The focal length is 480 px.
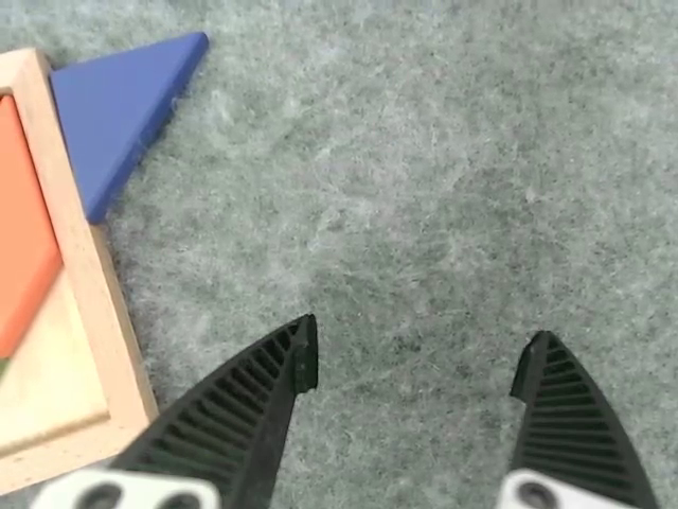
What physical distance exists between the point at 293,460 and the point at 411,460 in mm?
37

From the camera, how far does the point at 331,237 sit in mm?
157

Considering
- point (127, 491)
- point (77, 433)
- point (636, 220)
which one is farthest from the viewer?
point (636, 220)

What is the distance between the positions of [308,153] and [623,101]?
11.1 cm

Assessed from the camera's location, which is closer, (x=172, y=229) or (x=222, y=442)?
(x=222, y=442)

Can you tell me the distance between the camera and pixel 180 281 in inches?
6.02

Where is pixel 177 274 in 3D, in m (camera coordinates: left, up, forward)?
(0.050, -0.008, 0.153)

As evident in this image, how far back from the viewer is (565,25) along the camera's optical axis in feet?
0.556

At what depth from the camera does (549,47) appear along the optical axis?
0.552ft

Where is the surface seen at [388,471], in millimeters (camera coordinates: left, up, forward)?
(-17, -70, 151)

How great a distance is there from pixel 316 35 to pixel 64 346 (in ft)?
0.422

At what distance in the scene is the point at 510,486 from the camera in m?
0.073

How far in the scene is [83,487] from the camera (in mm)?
72

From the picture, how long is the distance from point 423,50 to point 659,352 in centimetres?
12.9

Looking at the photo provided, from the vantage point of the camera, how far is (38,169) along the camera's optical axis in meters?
0.147

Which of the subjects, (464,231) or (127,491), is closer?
(127,491)

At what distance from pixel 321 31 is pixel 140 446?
0.138 metres

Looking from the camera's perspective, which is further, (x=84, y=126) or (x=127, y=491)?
(x=84, y=126)

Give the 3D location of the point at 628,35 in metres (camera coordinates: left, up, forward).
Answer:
(-0.104, 0.075, 0.171)

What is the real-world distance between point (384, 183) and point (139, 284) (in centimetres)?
8.5

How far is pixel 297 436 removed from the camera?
0.151 m

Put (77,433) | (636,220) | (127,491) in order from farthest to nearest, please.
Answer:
1. (636,220)
2. (77,433)
3. (127,491)

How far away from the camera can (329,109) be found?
161mm
